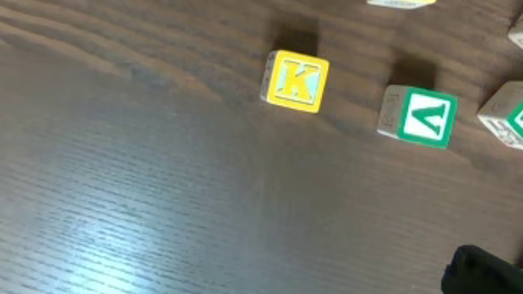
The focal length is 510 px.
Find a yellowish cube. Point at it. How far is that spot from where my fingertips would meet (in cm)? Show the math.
Where the fingertips would meet: at (183, 275), depth ~ 9.5 cm
Yellowish cube: at (296, 76), depth ~ 28.5 cm
Ahead = object depth - fingertip depth = 28.5 - 9.5 = 19.0 cm
Right of the fingertips ~ 6.1 cm
Down from the fingertips ~ -4.4 cm
Total distance = sqrt(ahead**2 + right**2 + down**2) = sqrt(19.0**2 + 6.1**2 + (-4.4)**2) = 20.4 cm
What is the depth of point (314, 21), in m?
0.314
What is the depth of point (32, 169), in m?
0.319
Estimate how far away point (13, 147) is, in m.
0.318
